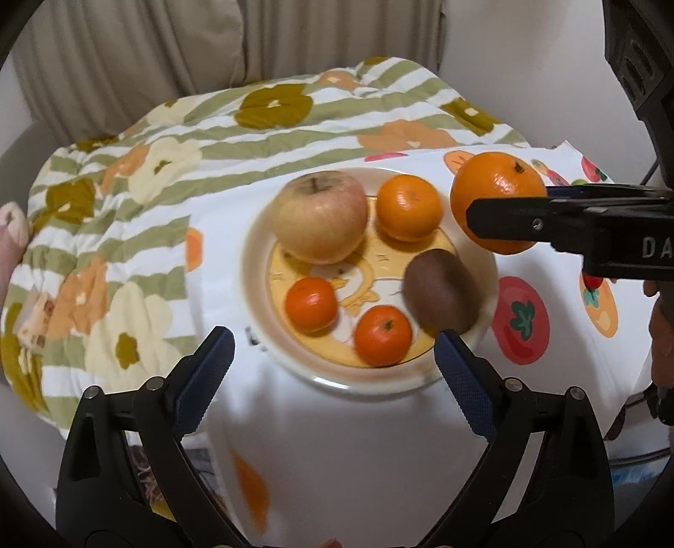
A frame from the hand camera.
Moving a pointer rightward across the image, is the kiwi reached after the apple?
yes

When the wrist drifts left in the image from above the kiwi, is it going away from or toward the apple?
toward

